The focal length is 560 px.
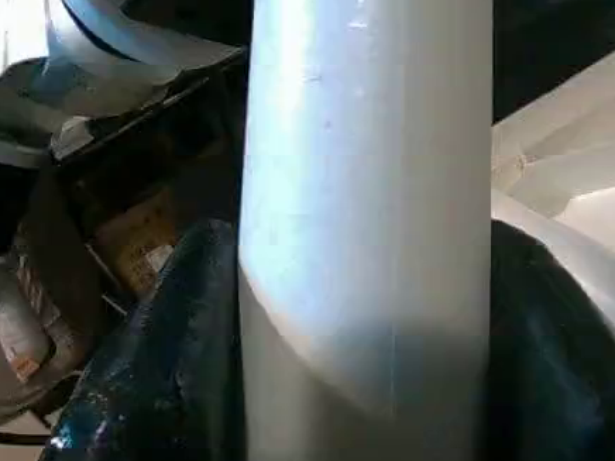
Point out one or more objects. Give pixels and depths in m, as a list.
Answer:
- tube (368, 143): 0.078 m

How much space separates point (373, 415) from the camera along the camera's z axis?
7.7cm

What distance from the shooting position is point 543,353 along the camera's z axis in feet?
0.236

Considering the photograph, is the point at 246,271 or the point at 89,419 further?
the point at 246,271

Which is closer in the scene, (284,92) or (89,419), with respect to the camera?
(89,419)

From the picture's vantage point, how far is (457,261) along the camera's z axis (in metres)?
0.081

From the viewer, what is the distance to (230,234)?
92 mm

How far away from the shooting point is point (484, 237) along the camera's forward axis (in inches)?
3.32

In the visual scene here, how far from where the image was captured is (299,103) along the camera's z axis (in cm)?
8.2

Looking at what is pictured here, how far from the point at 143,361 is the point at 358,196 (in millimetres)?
35

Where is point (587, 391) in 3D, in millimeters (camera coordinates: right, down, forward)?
(32, 18, 64)

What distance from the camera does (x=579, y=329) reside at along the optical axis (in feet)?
0.235

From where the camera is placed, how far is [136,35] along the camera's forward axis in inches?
7.76

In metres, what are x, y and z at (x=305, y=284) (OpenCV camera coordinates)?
(0.000, 0.008, 0.079)

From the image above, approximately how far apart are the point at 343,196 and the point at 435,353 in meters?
0.025
